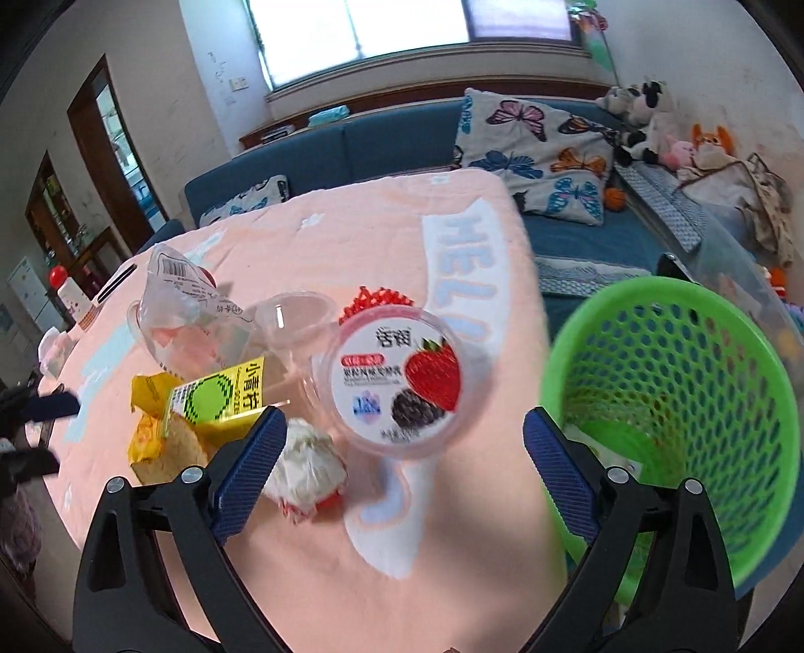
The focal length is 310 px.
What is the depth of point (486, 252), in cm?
30.6
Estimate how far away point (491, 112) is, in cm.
87.0
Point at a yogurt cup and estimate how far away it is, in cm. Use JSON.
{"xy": [400, 385], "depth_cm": 16.7}
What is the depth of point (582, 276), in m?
0.672
